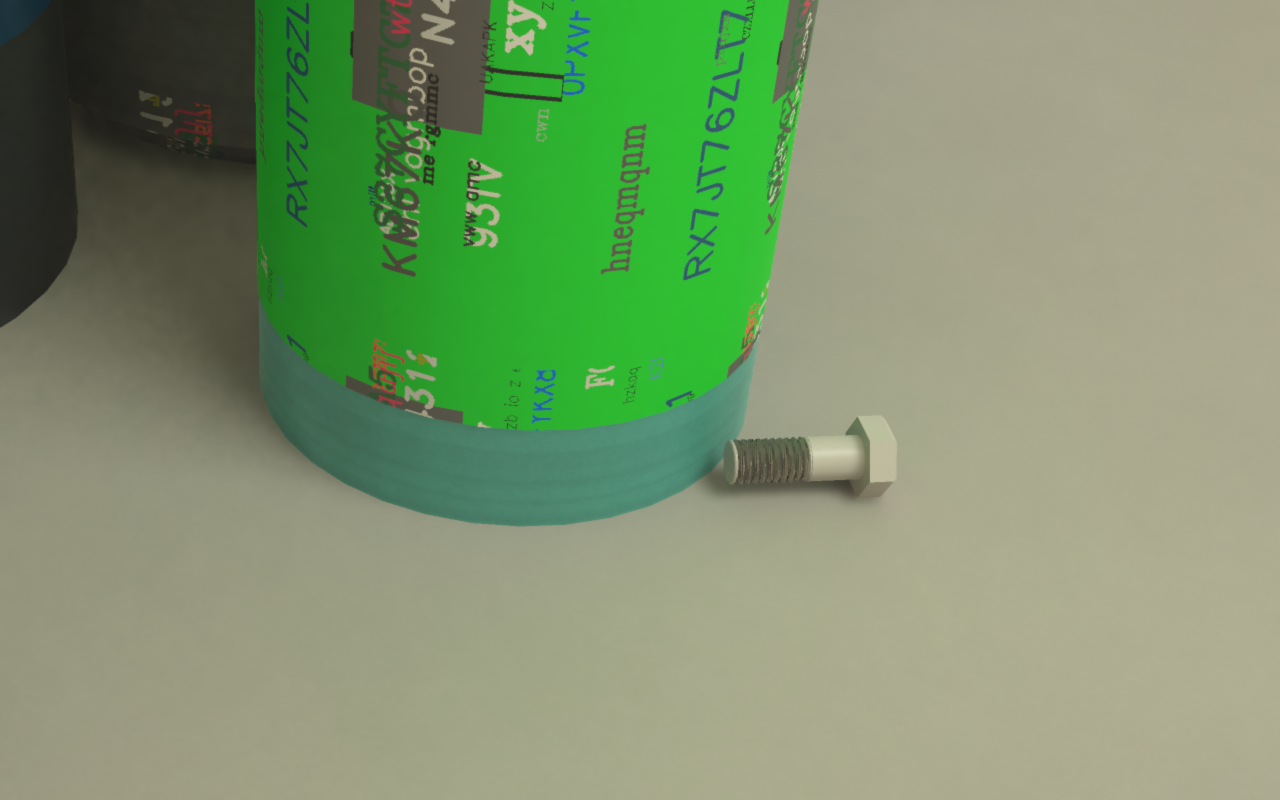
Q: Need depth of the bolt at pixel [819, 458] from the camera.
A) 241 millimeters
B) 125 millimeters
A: A
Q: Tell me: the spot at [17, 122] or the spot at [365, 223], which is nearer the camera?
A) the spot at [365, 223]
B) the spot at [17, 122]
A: A
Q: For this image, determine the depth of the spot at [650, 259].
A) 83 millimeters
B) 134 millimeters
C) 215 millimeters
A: C
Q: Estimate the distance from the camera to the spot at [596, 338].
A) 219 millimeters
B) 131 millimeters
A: A
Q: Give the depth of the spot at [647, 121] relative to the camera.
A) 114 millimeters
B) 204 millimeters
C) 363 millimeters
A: B
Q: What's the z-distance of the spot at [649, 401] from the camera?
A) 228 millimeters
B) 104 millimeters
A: A
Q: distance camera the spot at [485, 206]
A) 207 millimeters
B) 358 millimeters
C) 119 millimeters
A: A
